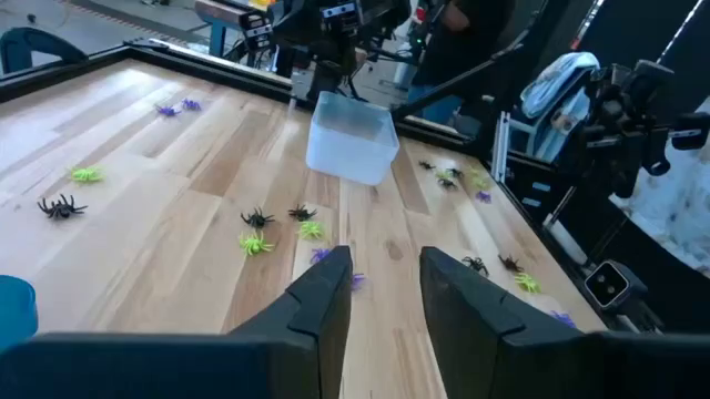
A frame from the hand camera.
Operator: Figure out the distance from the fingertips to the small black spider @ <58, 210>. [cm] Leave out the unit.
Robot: 33.3
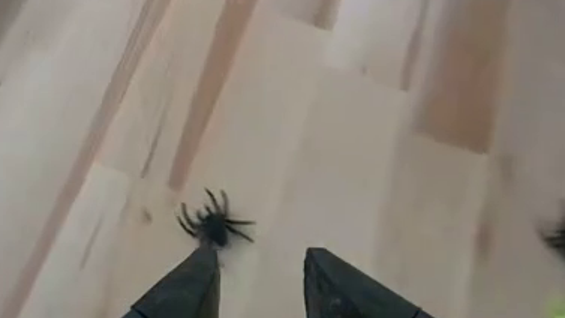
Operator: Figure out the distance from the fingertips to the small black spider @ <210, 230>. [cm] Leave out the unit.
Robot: 11.0
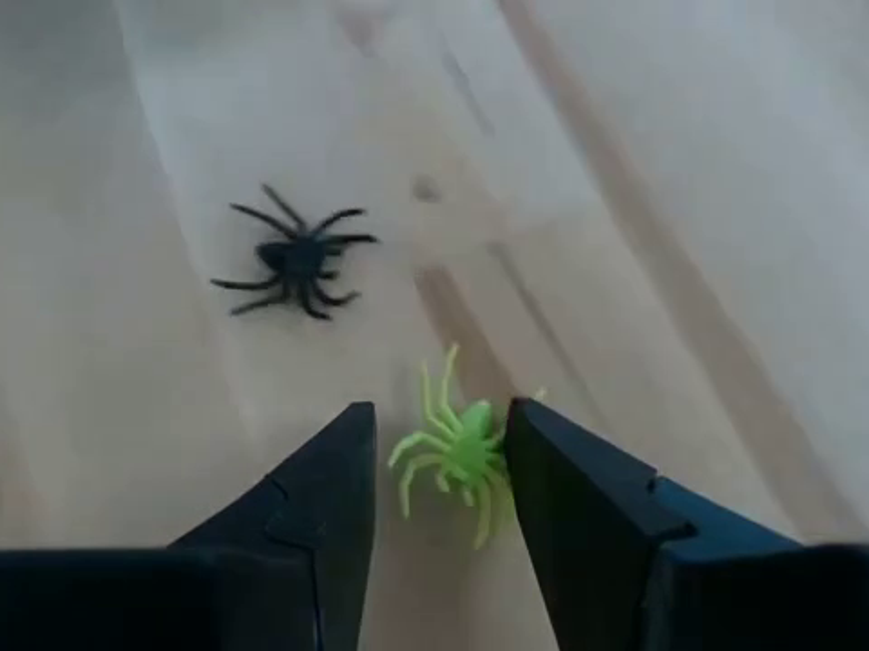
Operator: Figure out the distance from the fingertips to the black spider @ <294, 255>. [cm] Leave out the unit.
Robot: 5.1
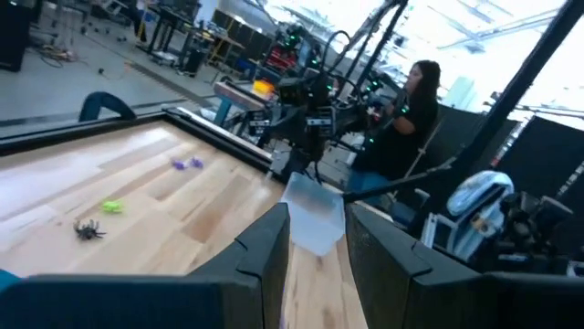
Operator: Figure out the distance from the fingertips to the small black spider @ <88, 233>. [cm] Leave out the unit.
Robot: 33.3
